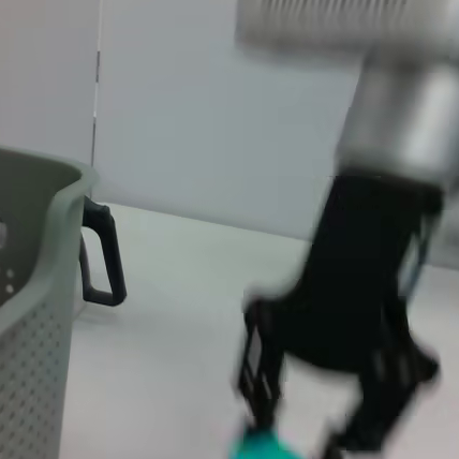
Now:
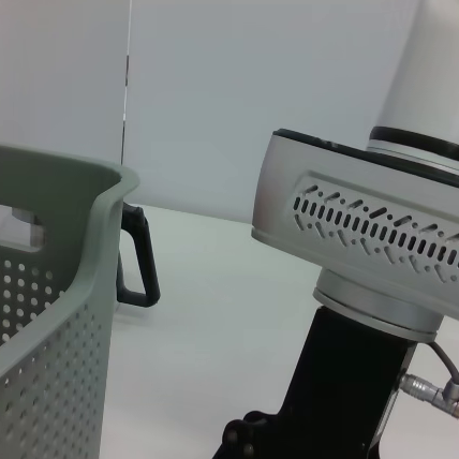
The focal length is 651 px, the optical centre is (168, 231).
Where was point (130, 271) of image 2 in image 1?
[97, 270]
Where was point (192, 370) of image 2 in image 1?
[157, 369]
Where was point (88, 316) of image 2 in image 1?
[46, 315]
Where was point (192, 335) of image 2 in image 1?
[158, 334]
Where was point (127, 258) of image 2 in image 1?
[93, 257]
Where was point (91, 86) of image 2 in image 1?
[61, 83]
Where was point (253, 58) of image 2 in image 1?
[224, 58]
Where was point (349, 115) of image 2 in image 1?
[317, 117]
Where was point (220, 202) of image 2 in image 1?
[190, 201]
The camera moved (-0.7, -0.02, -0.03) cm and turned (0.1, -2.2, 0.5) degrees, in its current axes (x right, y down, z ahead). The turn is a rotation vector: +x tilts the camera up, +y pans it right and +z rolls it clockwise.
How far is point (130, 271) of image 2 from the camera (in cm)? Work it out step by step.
In image 1: (97, 270)
Lens distortion: small
With the camera's turn undone = (97, 270) rotated by (-0.1, 2.2, -0.5) degrees = (123, 272)
Disparity in x = 123 − 130 = -7 px, too small to triangulate
Depth by eye ≈ 70.6 cm
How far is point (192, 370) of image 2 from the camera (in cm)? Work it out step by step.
In image 1: (157, 369)
Lens distortion: small
With the camera's turn undone = (157, 369) rotated by (-0.1, 2.2, -0.5) degrees = (183, 370)
Disparity in x = 183 − 192 = -9 px, too small to triangulate
Depth by eye ≈ 53.3 cm
